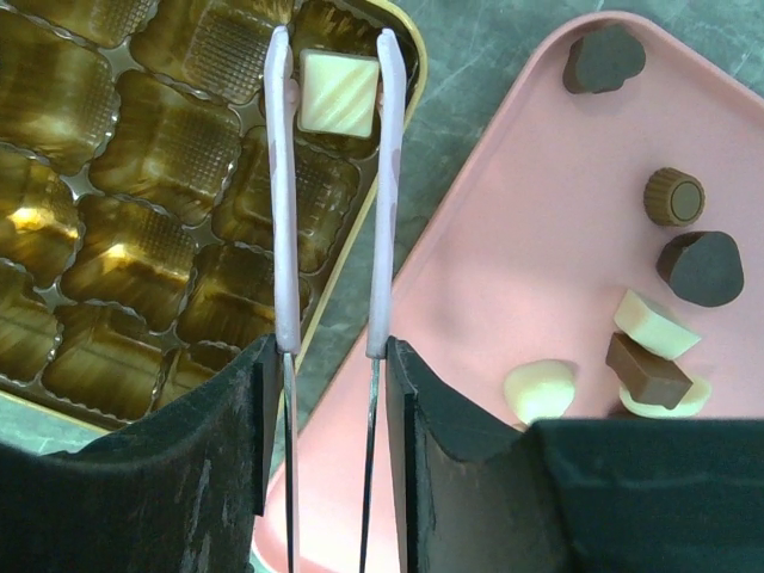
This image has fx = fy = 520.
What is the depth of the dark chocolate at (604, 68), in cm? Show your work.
True span ≈ 2.3 cm
Opposite edges: (587, 34), (615, 89)
Span in the image = √((615 − 587)² + (89 − 34)²) = 62 px
Depth = focal length × true span ÷ span in the image = 520 × 2.3 ÷ 62 = 19.3 cm
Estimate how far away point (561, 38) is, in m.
0.204
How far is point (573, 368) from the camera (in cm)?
24.9
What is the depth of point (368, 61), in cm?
15.8
